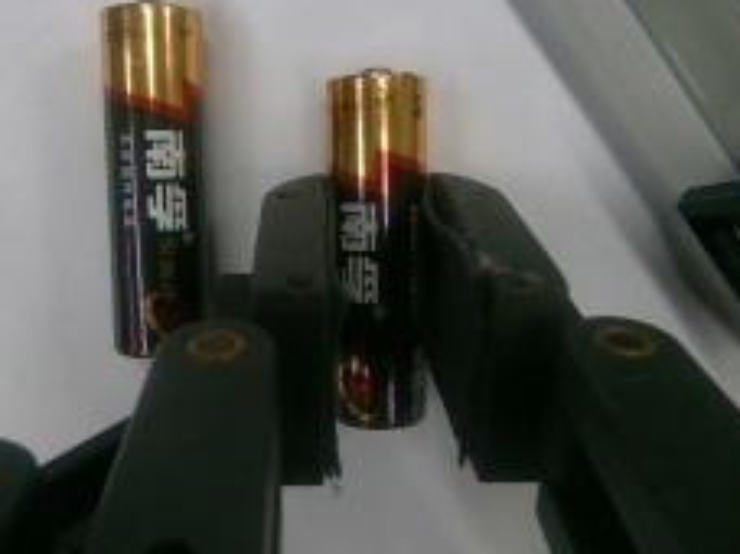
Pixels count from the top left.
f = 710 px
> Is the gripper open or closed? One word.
Closed
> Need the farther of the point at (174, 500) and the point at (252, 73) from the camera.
point at (252, 73)
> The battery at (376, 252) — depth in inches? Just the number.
3.6
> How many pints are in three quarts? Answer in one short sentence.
There are six pints in three quarts.
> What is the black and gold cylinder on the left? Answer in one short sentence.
It is a battery.
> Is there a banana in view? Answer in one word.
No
